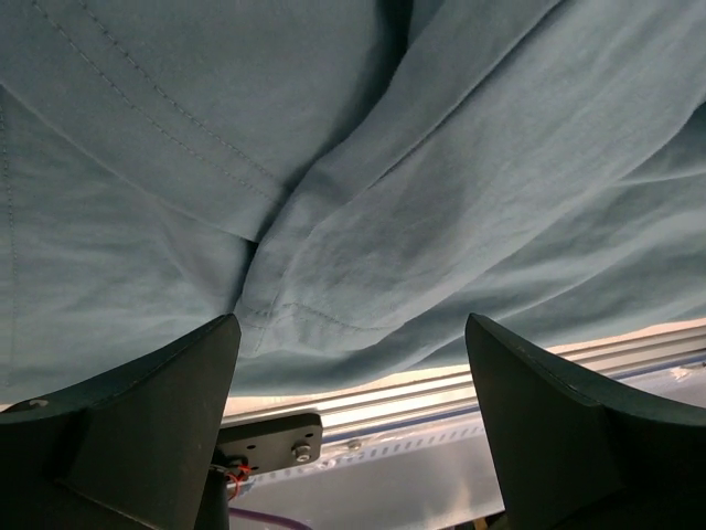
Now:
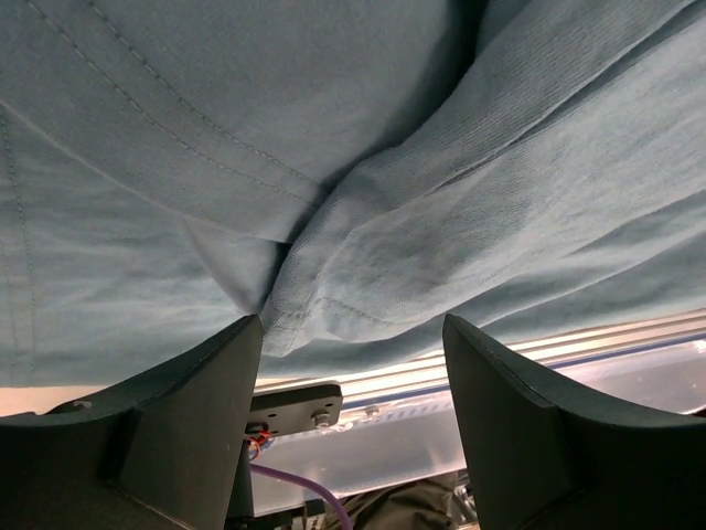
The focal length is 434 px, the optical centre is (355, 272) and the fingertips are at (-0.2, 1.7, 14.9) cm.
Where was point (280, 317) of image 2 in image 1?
[248, 314]
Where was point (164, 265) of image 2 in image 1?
[143, 272]
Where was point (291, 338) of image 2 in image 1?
[259, 337]
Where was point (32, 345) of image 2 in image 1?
[10, 358]
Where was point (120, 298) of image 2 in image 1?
[100, 307]
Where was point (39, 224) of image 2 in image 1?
[27, 228]
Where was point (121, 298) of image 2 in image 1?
[101, 307]
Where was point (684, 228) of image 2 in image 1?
[629, 238]
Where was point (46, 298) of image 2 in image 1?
[28, 306]
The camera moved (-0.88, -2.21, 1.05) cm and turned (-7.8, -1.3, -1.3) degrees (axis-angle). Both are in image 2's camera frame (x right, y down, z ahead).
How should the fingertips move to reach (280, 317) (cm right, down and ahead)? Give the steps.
Match in image 1: (248, 314)
Lens distortion: small
Without the rotation = (248, 314) rotated by (7.8, 1.3, 1.3) degrees = (259, 252)
Shift in y = 252 - 317 = -65 px
Pixels from centre = 252 - 272 = -20 px
Depth = (focal length × move down - pixels from centre × move ahead) / shift = (434 × (-2.21) - (-20) × 1.05) / (-65) = (-959.14 - (-21)) / (-65) = -938.14 / (-65) = 14.4 cm
Right of the camera = (x - centre x) × depth / focal length = (280 - 355) × 14.4 / 434 = -2.5 cm
Down from the camera = (y - centre y) × depth / focal length = (317 - 272) × 14.4 / 434 = 1.5 cm
Offset = (right, down, depth) - fingertips = (-2.5, 1.5, 14.4) - (-0.2, 1.7, 14.9) = (-2.3, -0.2, -0.5) cm
Between the fingers? maybe
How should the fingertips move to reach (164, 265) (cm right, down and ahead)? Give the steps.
Match in image 1: (143, 272)
Lens distortion: small
Without the rotation = (143, 272) rotated by (7.8, 1.3, 1.3) degrees = (154, 208)
Shift in y = 208 - 265 = -57 px
Pixels from centre = 208 - 272 = -64 px
Depth = (focal length × move down - pixels from centre × move ahead) / shift = (434 × (-2.21) - (-64) × 1.05) / (-57) = (-959.14 - (-67.2)) / (-57) = -891.94 / (-57) = 15.6 cm
Right of the camera = (x - centre x) × depth / focal length = (164 - 355) × 15.6 / 434 = -6.9 cm
Down from the camera = (y - centre y) × depth / focal length = (265 - 272) × 15.6 / 434 = -0.3 cm
Offset = (right, down, depth) - fingertips = (-6.9, -0.3, 15.6) - (-0.2, 1.7, 14.9) = (-6.7, -2.0, 0.7) cm
Between the fingers? no
